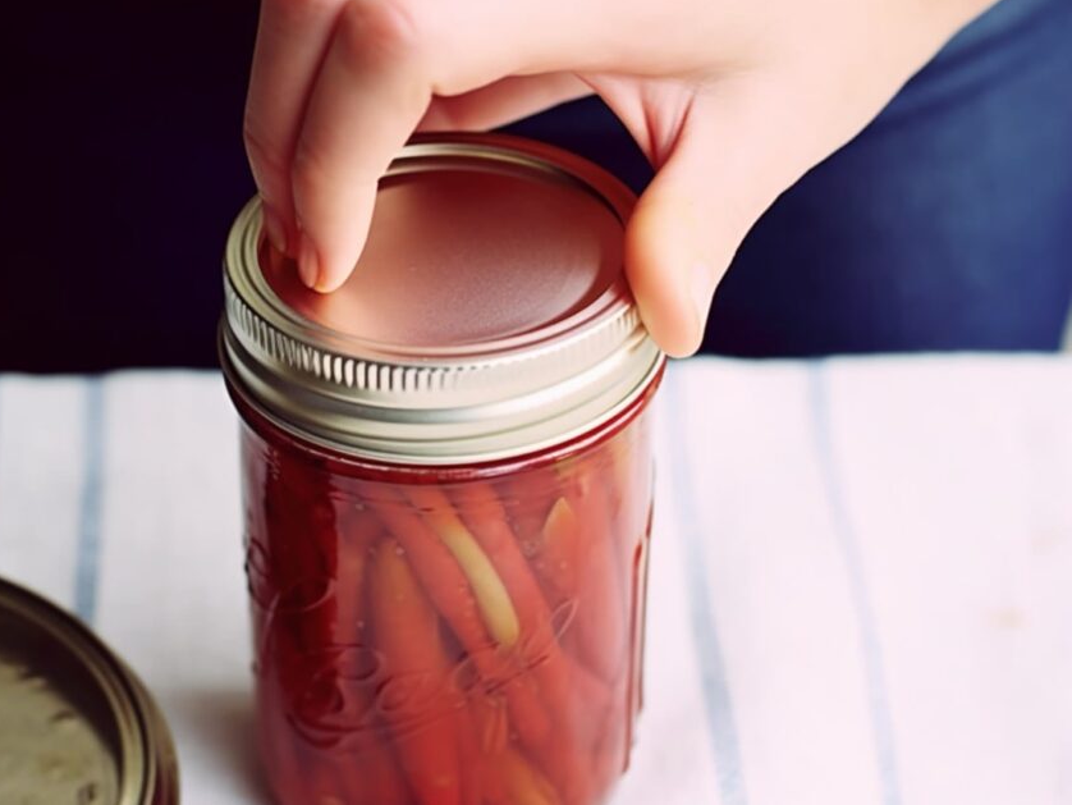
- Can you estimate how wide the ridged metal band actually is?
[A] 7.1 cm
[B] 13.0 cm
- A
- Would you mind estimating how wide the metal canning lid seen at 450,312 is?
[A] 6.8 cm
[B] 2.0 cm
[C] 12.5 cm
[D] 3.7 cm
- A
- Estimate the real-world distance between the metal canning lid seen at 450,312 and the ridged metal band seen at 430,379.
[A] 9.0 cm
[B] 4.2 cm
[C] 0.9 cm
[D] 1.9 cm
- D
